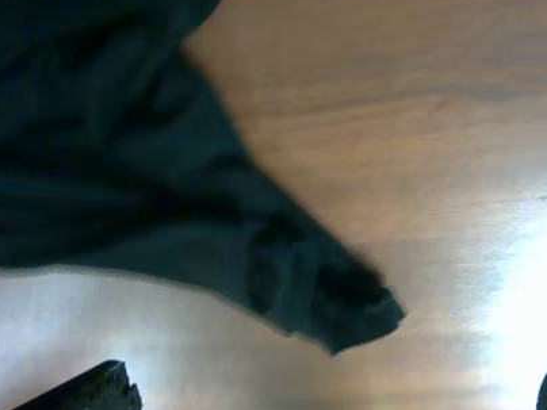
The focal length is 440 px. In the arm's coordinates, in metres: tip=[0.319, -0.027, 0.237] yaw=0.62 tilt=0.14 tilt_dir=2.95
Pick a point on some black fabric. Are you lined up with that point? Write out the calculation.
Black fabric: pixel (80, 167)
Spot straight below the gripper: (370, 164)
Gap right in the image ≈ -0.232 m
Gap up in the image ≈ -0.007 m
Image right, in the arm's axes = (cos(yaw), sin(yaw)) = (cos(0.62), sin(0.62)) = (0.814, 0.581)
Image up, in the arm's axes = (-sin(yaw), cos(yaw)) = (-0.581, 0.814)
Move = gap right * image right + gap up * image up = -0.232 * (0.814, 0.581) + (-0.007) * (-0.581, 0.814) = (-0.185, -0.140) m
Target = tip + move = (0.319, -0.027) + (-0.185, -0.140) = (0.134, -0.167) m
Length of the move = sqrt((-0.185)^2 + (-0.140)^2) = 0.232 m
Lined up (within 0.02 m)? 0.232 >= 0.02, so no
